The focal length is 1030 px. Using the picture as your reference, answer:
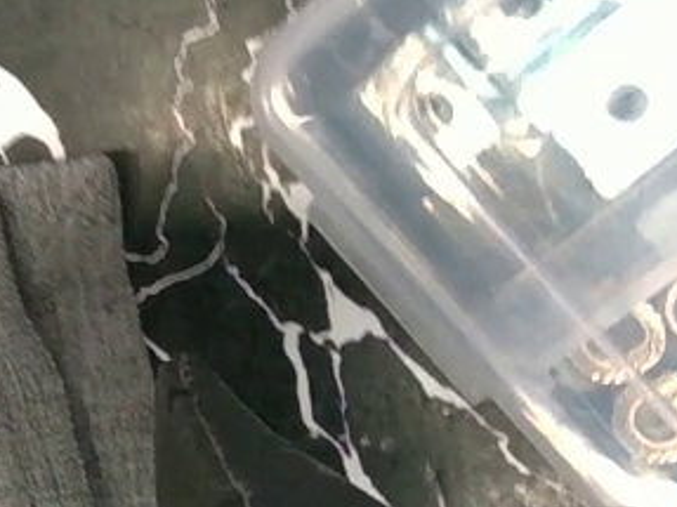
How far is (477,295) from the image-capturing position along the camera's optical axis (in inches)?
5.24

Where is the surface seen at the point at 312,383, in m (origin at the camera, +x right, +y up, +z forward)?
(-0.005, -0.021, 0.168)

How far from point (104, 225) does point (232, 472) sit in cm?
7.8

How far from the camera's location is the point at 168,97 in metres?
0.161

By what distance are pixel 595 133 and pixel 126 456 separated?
87mm

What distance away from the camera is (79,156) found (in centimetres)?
16.2

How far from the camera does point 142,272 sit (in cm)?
16.5

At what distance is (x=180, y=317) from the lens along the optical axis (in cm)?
16.6

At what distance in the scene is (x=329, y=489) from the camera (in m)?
0.094

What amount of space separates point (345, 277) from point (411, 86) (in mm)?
31

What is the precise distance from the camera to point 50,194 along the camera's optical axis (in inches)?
6.39

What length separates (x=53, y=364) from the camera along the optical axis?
166 mm

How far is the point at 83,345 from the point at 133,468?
0.022 m

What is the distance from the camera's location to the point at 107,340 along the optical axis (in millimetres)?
166

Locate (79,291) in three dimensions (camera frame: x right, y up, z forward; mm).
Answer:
(-43, -6, 165)

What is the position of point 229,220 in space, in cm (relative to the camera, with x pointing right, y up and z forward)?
(-1.8, 0.5, 16.4)
